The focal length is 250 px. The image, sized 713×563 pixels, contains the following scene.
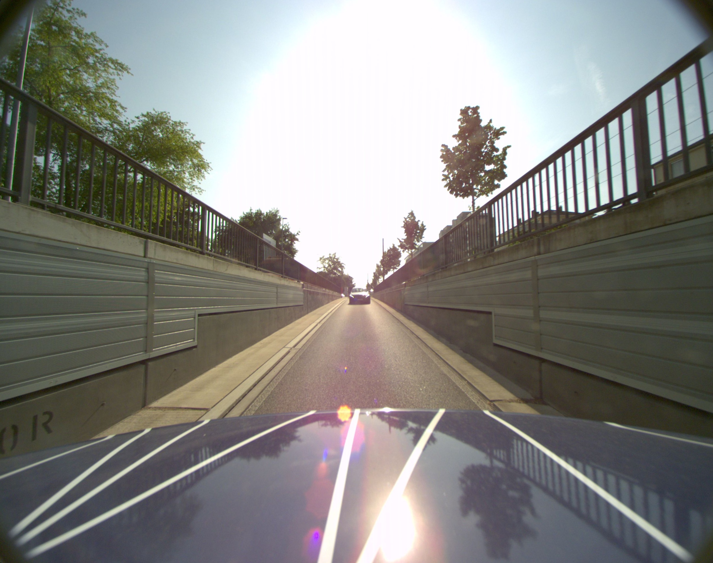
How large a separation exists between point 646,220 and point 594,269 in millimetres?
492

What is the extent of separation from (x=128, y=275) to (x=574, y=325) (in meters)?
4.90

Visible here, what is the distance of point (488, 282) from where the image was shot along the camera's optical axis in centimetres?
420

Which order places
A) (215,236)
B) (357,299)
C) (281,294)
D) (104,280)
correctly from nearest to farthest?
(104,280) → (215,236) → (281,294) → (357,299)

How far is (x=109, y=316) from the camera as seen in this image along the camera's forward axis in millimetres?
2670

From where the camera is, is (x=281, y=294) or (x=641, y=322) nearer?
(x=641, y=322)

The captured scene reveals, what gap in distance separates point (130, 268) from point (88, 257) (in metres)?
0.47

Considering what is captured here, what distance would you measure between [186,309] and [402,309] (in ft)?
32.6

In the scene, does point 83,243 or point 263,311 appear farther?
point 263,311

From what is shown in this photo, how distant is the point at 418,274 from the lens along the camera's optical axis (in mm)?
10129

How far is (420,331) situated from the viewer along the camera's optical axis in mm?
8542

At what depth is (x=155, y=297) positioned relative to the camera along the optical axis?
130 inches

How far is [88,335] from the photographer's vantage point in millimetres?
2463

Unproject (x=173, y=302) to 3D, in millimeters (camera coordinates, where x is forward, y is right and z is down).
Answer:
(3607, -2659, 267)

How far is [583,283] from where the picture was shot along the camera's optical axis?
2419mm

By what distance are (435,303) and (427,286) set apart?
118cm

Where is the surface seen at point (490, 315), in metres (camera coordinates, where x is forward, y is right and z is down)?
(4.12, 2.18, 0.52)

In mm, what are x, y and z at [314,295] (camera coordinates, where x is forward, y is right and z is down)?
(14907, -2581, 648)

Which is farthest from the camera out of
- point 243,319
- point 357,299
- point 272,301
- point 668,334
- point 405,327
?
point 357,299

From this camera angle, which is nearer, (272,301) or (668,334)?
(668,334)

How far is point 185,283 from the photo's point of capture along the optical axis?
387 centimetres

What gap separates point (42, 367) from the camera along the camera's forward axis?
2.11 metres

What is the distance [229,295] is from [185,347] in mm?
1473
